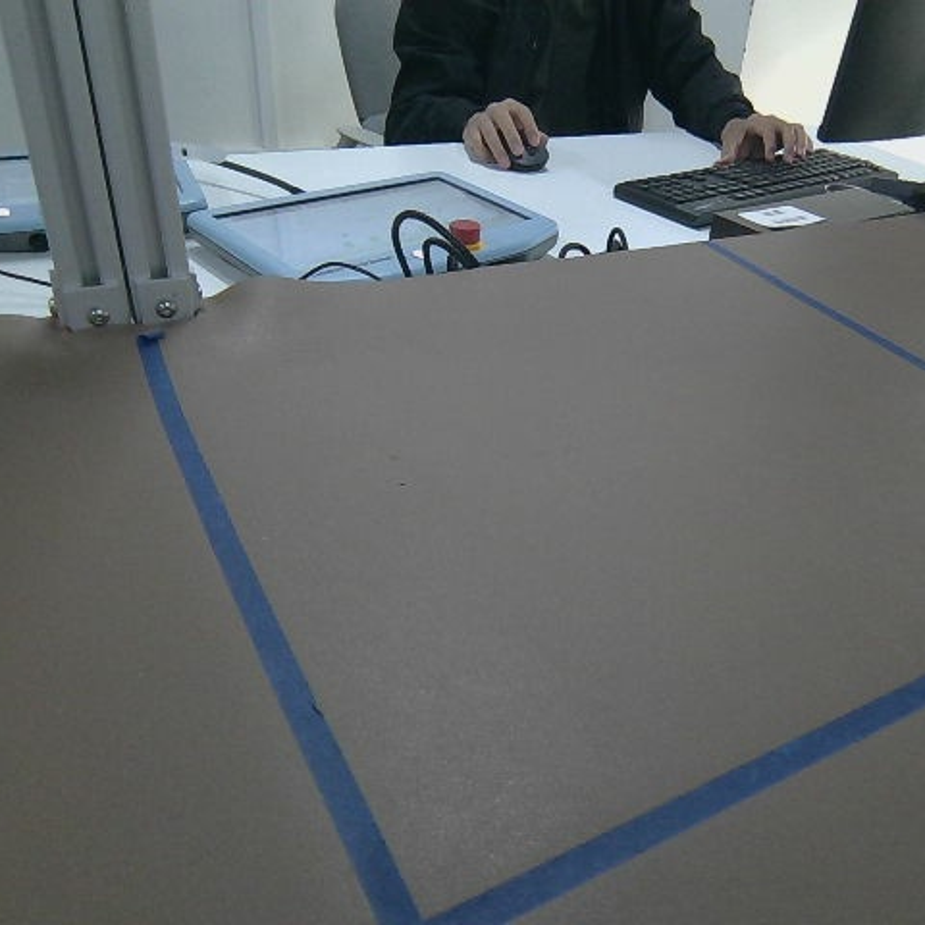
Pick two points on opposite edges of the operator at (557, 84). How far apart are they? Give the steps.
Physical span ≈ 49.6 cm
Opposite edges: (394, 84), (740, 84)
Apparent span = 740 − 394 = 346 px
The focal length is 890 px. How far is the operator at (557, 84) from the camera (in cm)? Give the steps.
Distance = focal length × physical span / apparent span = 890 × 49.6 / 346 = 127.6 cm
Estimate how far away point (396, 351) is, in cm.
48.0
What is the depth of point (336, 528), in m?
0.35
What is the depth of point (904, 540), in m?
0.38
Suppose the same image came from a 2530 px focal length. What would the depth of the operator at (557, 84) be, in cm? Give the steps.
Distance = focal length × physical span / apparent span = 2530 × 49.6 / 346 = 362.7 cm
